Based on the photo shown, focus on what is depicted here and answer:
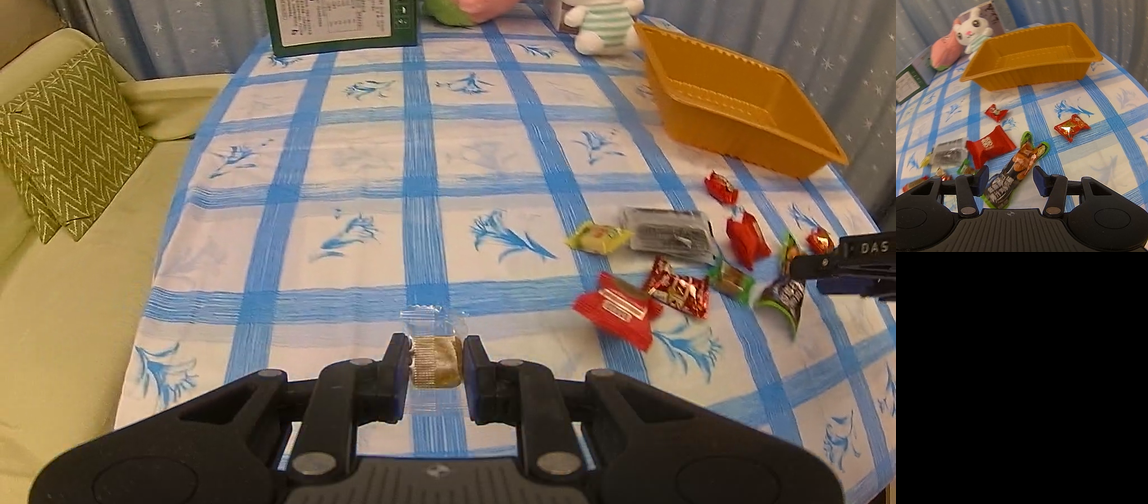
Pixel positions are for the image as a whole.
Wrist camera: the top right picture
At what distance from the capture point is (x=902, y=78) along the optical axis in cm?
41.7

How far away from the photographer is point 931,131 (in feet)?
1.004

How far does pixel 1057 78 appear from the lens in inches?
10.62

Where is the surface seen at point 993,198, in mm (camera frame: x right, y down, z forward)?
(-34, 90, 162)

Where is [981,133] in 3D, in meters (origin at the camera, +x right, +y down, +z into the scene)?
(-0.073, 0.013, 0.257)

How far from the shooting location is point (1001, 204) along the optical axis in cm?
16.1

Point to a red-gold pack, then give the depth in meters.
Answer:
(1071, 127), 0.195 meters

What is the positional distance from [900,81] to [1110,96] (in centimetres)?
69.8

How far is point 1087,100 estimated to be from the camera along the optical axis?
0.773ft

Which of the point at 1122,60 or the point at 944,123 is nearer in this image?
the point at 944,123

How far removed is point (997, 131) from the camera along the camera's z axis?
224 mm

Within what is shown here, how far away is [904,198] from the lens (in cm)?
4.8

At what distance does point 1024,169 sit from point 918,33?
0.968 meters

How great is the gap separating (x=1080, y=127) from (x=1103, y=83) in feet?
0.430

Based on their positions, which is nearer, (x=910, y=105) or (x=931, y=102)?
(x=931, y=102)

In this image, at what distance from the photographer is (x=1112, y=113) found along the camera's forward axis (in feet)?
0.676

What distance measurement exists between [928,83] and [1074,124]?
0.564 metres

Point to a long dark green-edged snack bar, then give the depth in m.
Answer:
(1016, 171), 0.173 m

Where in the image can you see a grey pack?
(950,152)

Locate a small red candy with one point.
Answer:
(996,112)

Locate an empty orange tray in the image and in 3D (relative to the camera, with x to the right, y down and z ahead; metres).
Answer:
(1030, 56), at (0.026, -0.190, 0.365)

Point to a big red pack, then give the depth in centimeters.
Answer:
[989, 145], 20.4 centimeters

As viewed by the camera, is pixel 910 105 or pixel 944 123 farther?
pixel 910 105
